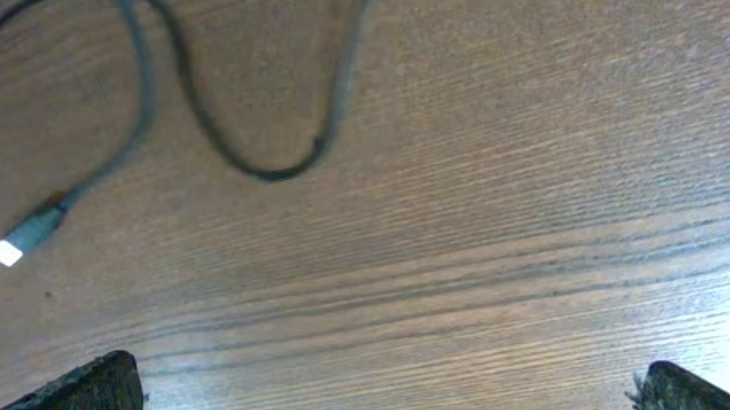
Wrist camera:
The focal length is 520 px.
fingertip plane to the plug - 7 in
the plug lateral offset from jaws - left 7 in
